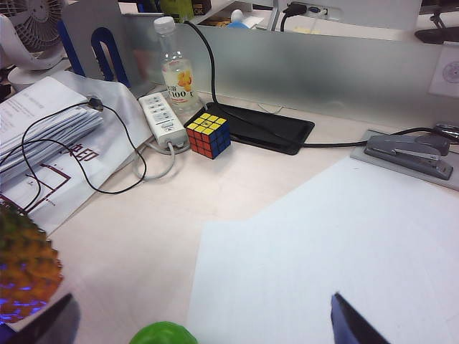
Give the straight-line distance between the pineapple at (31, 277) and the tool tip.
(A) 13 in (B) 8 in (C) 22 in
(A)
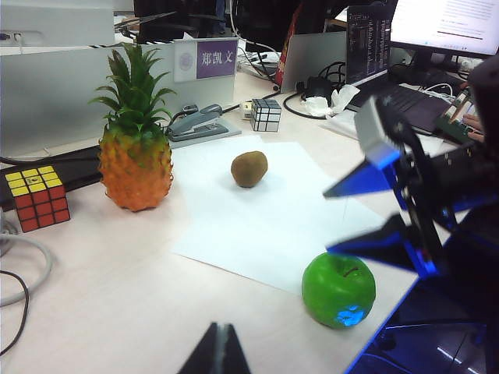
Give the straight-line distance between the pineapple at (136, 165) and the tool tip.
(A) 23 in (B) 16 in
(B)
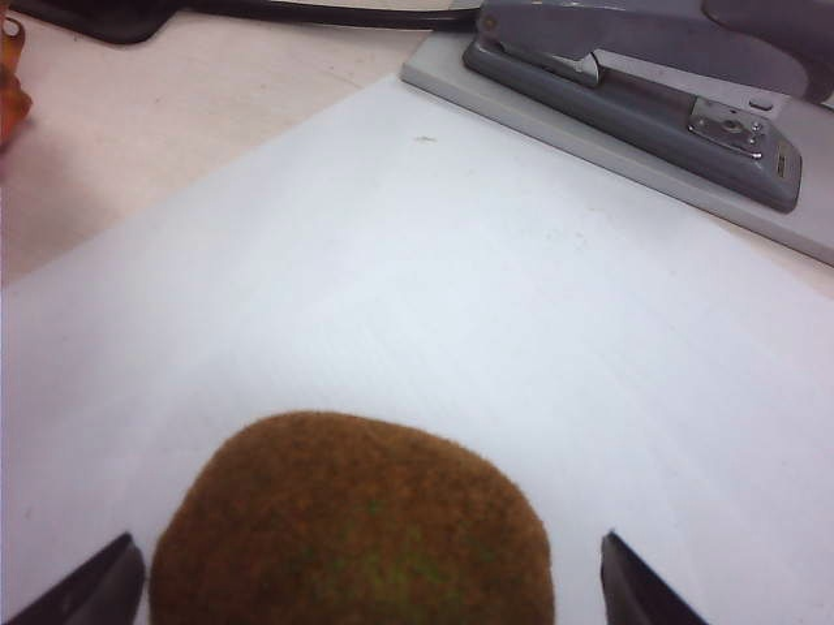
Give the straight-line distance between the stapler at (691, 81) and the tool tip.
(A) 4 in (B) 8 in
(B)
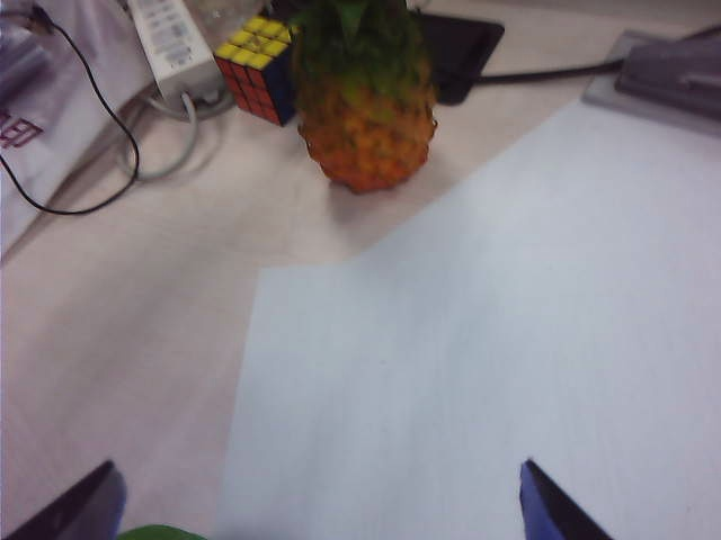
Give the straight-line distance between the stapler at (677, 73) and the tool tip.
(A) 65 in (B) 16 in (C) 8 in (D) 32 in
(B)
